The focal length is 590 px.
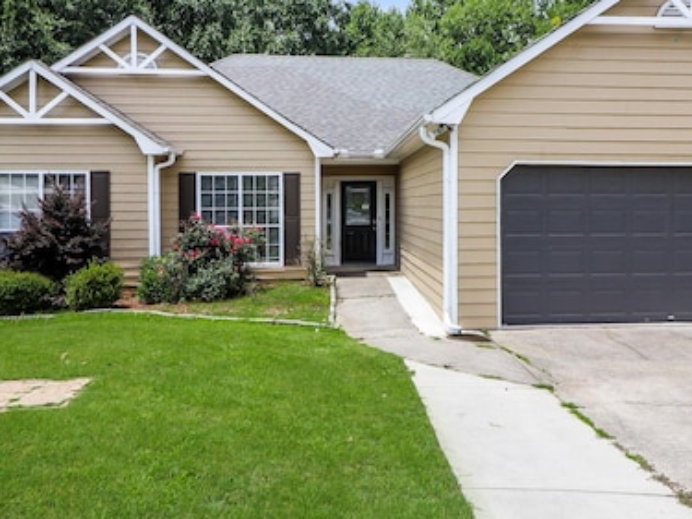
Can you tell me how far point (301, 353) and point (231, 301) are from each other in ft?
12.2

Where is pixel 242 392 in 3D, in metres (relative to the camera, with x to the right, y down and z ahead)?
(-0.88, 1.13, 5.17)

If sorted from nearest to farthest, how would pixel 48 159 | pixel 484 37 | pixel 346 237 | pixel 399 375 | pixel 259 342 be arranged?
1. pixel 399 375
2. pixel 259 342
3. pixel 48 159
4. pixel 346 237
5. pixel 484 37

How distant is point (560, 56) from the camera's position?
780cm

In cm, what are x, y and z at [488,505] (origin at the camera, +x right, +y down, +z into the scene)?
(81, 138, 341)

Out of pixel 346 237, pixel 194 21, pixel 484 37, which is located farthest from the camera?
pixel 484 37

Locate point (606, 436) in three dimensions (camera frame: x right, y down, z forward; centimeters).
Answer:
(196, 132, 449)

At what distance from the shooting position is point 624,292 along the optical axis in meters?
8.21

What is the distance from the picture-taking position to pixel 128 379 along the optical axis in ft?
18.2

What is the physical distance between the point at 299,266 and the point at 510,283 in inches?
189

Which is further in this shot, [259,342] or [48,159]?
[48,159]

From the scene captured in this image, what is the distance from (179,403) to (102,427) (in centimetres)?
68

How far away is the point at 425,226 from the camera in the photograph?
9.99m

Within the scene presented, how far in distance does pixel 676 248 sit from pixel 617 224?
929 mm

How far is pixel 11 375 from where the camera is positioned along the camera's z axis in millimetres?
5835

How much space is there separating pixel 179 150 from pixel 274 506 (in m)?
9.22

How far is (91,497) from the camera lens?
3.34 metres

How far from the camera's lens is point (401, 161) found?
1290cm

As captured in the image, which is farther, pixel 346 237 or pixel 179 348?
pixel 346 237

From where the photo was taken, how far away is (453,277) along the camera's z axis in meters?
7.93

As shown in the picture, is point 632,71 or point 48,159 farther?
point 48,159

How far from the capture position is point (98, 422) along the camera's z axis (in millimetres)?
4463

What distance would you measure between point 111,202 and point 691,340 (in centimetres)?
935
